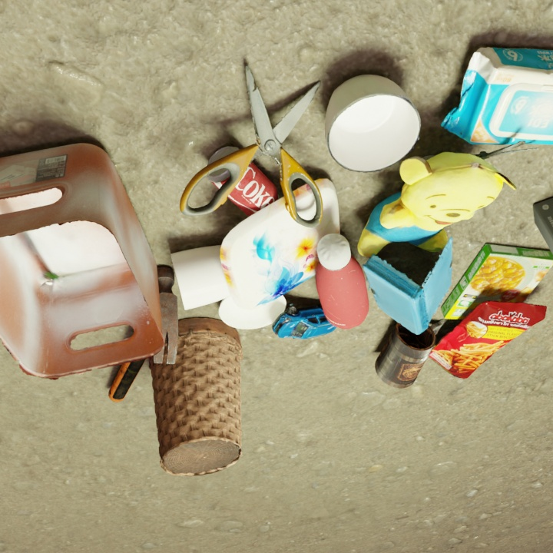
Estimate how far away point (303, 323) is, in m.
1.11
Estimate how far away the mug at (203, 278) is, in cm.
100.2
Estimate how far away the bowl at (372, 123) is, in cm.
84.5
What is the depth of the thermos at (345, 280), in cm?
101.9
